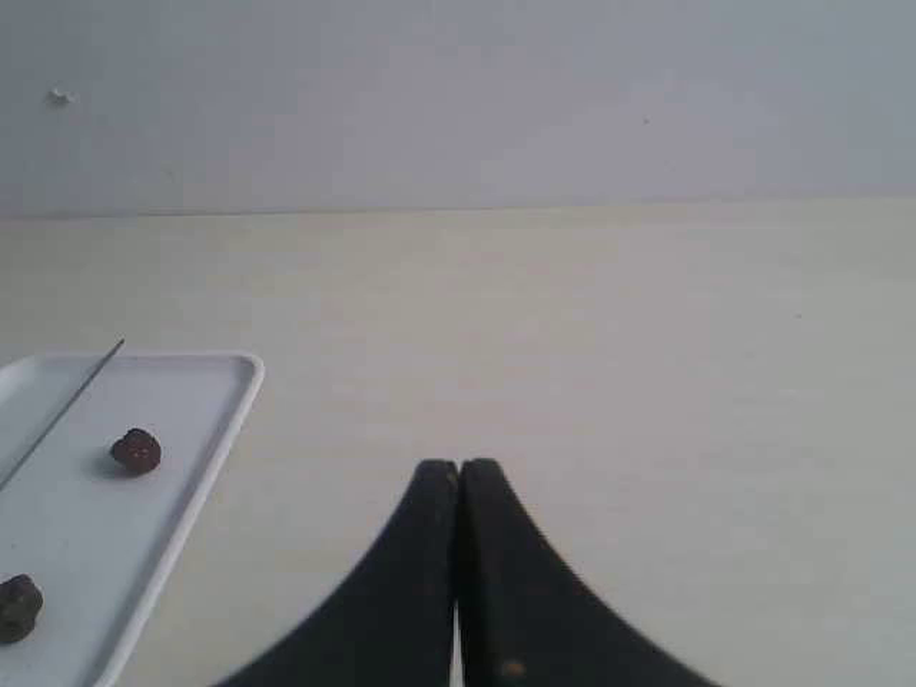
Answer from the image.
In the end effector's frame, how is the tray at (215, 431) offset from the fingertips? The gripper should go 0.144 m left, 0.141 m down and 0.277 m forward.
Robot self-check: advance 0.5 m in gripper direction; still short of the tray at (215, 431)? no
